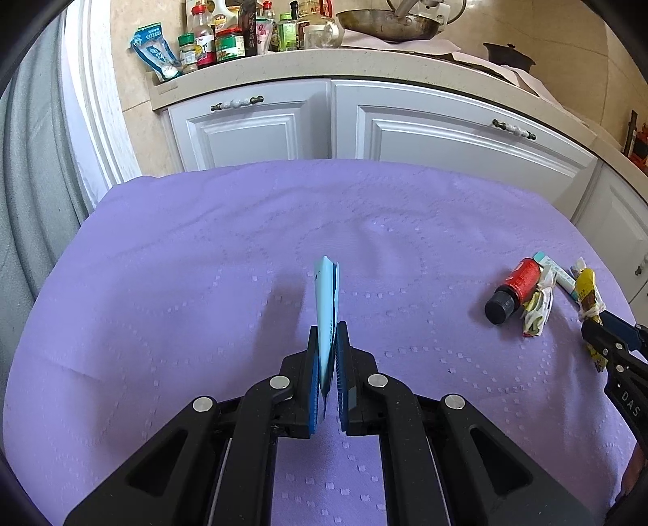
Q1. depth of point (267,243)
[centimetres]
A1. 19.8 cm, roughly.

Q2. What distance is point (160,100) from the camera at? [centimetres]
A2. That's 37.2 cm.

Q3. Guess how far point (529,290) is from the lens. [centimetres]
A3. It's about 14.0 cm away.

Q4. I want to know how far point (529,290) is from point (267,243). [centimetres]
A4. ~21.1 cm

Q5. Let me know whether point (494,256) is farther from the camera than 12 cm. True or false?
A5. true

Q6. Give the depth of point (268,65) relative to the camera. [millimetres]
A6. I'd estimate 347 mm.

